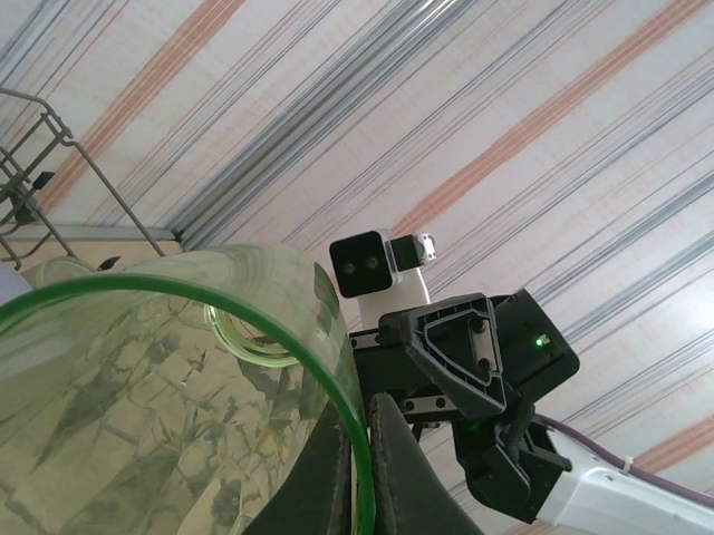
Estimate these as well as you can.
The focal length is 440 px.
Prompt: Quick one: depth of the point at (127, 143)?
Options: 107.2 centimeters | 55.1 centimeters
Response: 55.1 centimeters

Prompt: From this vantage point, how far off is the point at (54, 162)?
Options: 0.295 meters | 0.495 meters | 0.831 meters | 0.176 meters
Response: 0.495 meters

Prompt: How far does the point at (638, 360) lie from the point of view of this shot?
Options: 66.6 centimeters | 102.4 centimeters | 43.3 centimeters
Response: 66.6 centimeters

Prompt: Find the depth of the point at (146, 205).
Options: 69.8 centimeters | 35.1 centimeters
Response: 69.8 centimeters

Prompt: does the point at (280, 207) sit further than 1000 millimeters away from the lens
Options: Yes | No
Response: No

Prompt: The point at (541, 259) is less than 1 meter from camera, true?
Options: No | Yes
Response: Yes

